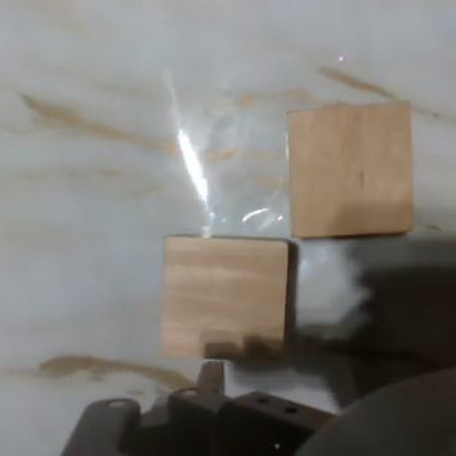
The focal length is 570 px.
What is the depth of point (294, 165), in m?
0.269
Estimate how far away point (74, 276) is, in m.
0.337
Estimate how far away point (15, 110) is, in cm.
33.4
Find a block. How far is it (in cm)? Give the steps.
Position in the image: (347, 139)
Edge pixels: (348, 106), (353, 235)
Apparent size = sqrt((353 - 348)**2 + (235 - 106)**2) = 129 px
True size ~ 6.0 cm
Depth = focal length * true size / apparent size = 570 * 6.0 / 129 = 26.5 cm
